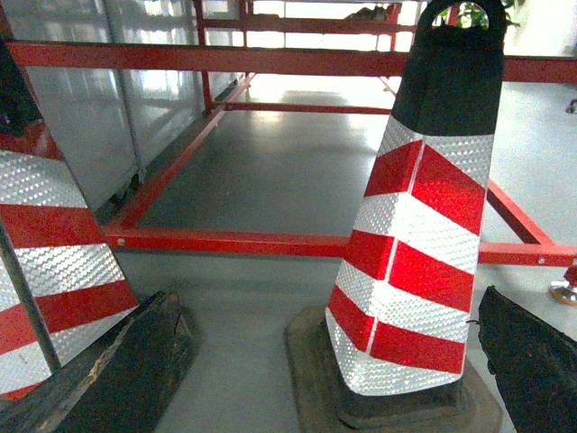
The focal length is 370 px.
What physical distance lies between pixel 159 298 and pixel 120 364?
0.02 metres

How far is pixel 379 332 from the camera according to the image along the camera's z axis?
1.746 feet

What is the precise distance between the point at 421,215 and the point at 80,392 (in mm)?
442

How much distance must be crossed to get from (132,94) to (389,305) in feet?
3.77

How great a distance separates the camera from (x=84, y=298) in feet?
1.75

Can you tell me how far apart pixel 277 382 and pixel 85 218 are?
449 mm

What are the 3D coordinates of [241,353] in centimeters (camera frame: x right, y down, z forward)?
(-11.7, 26.7, 75.8)

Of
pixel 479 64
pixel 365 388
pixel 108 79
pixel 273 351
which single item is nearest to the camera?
pixel 479 64

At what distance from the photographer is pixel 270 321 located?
32.85 inches

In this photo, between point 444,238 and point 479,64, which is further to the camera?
point 444,238

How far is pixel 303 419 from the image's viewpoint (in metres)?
0.62

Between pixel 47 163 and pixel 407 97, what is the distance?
1.524 feet

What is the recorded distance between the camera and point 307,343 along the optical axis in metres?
0.76

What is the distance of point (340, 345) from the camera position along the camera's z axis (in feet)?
2.06

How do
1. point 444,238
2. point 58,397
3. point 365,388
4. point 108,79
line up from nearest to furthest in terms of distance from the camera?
point 58,397, point 444,238, point 365,388, point 108,79

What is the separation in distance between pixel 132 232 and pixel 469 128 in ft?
2.53

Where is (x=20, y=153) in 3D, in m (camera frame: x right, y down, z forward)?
(-0.332, -0.085, 0.434)

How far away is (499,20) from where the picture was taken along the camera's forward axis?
39.7 centimetres

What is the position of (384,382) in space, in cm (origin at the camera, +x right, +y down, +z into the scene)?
(13.7, 24.9, 57.2)

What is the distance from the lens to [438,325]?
543 millimetres

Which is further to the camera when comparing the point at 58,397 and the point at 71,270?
the point at 71,270

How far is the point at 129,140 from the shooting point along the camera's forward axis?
1.24m

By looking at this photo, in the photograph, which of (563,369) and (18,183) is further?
(18,183)
